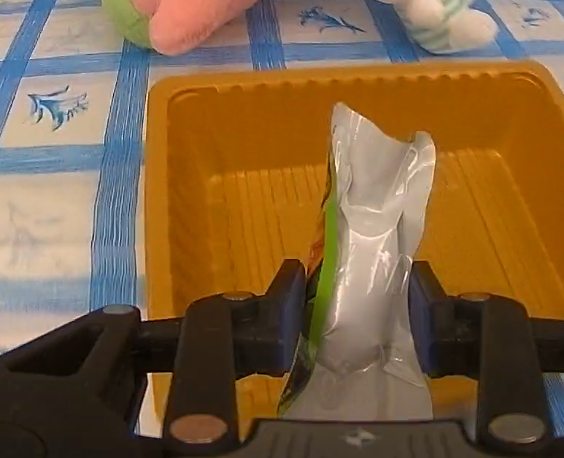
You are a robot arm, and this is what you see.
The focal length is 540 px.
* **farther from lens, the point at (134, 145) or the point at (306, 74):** point at (134, 145)
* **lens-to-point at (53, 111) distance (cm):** 39.5
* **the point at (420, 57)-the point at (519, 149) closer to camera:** point at (519, 149)
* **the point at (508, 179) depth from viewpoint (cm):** 36.3
